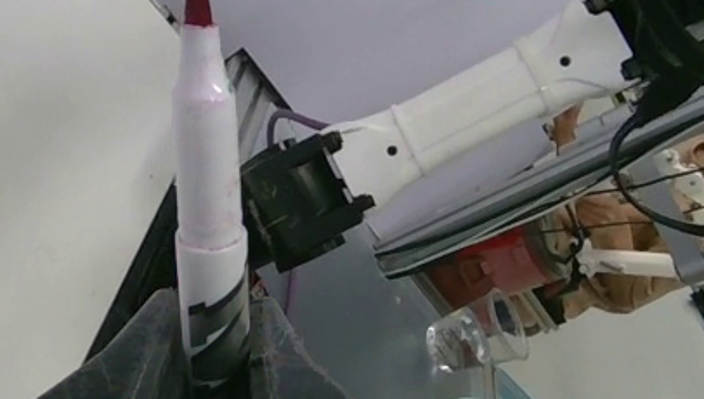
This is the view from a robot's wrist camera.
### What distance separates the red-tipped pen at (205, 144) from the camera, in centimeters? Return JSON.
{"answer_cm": 9.0}

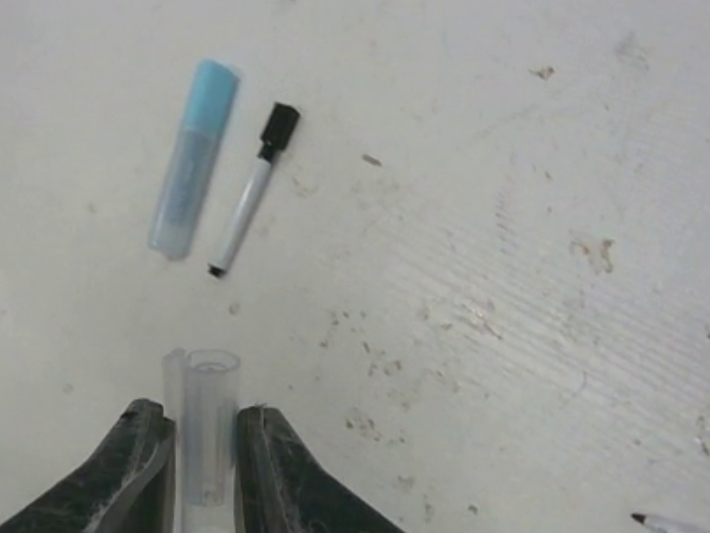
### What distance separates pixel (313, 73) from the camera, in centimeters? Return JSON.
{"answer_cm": 45.0}

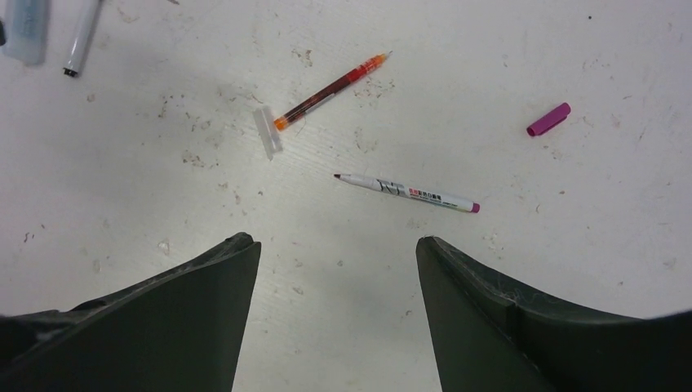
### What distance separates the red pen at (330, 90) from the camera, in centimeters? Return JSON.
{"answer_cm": 31.0}

